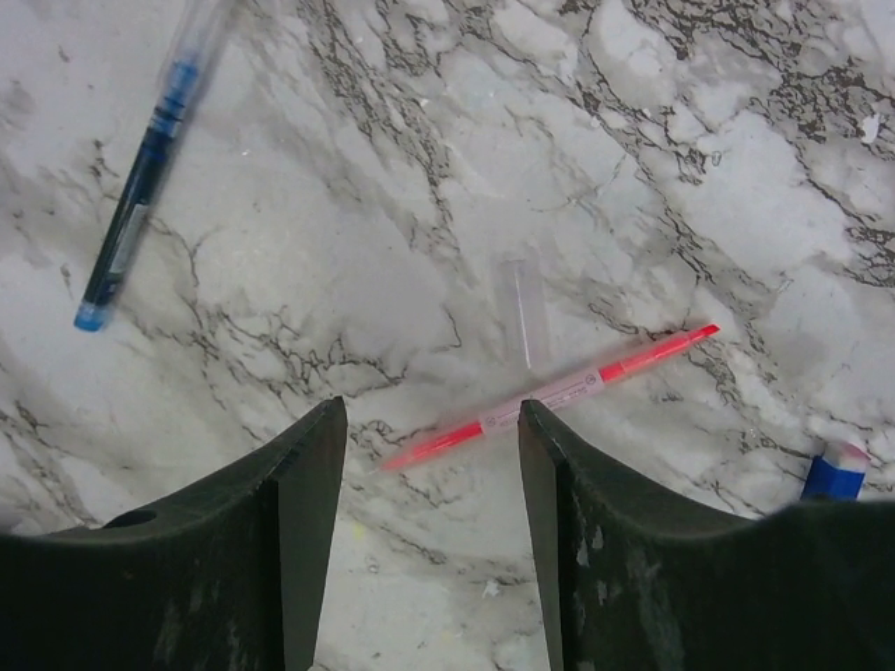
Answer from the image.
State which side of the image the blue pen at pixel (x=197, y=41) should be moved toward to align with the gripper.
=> Right
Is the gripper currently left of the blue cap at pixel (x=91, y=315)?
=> No
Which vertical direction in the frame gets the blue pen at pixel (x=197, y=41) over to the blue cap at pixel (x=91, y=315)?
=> Down
